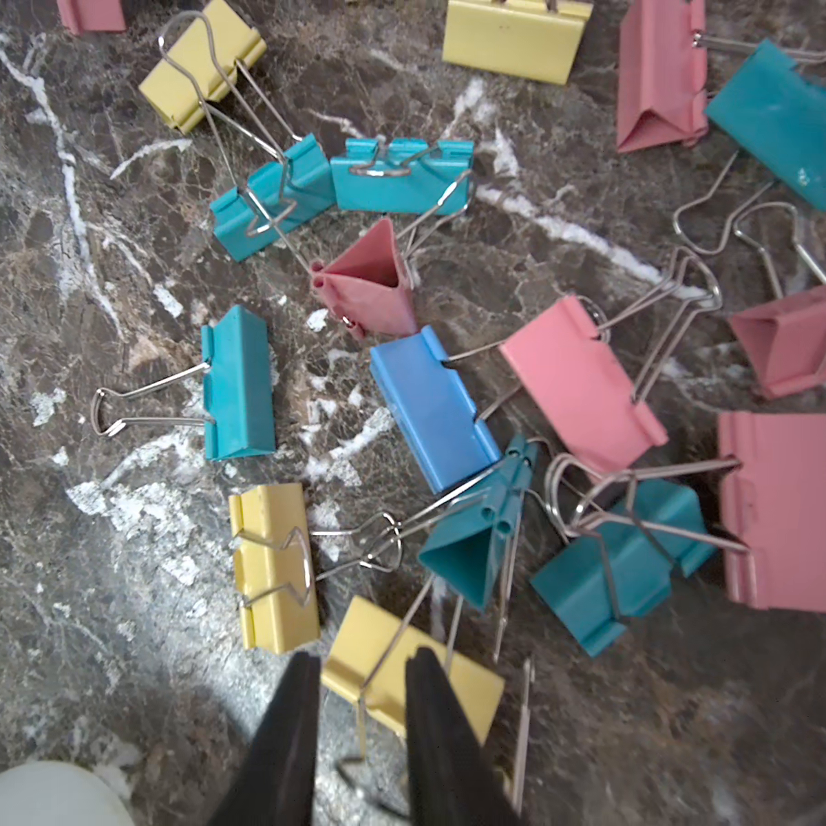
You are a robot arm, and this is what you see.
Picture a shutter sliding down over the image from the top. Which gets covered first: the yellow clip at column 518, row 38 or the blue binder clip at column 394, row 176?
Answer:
the yellow clip
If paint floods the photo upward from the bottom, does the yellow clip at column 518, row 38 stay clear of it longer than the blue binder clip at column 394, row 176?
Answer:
yes
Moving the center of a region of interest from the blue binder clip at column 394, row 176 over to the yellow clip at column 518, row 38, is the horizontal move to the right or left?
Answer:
right
